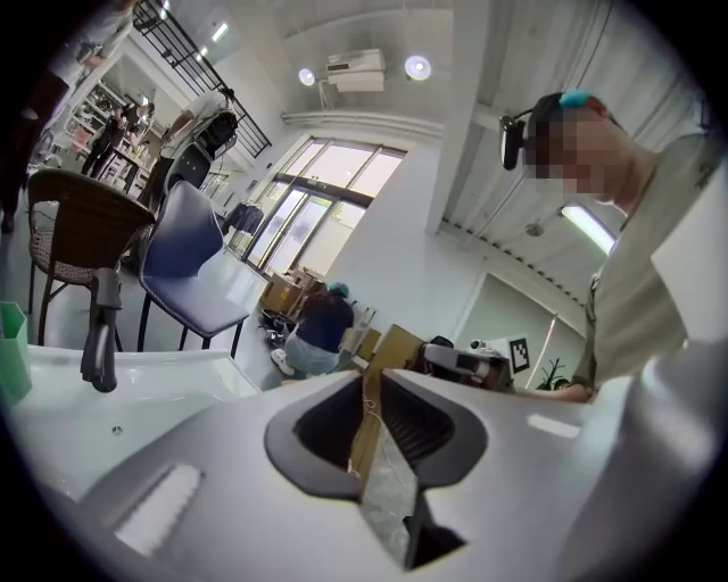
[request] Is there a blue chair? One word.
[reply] Yes
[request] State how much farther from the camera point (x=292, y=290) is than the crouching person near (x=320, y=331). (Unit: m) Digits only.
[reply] 1.13
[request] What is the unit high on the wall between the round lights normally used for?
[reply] It is normally used for heating or cooling the air in a room.
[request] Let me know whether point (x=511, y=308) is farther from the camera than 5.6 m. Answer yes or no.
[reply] No.
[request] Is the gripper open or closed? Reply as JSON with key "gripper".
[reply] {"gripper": "open"}
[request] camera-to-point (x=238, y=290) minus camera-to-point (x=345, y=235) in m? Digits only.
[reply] -1.07
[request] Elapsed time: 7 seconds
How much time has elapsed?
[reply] 7 seconds
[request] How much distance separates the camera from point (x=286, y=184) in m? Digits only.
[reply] 4.11
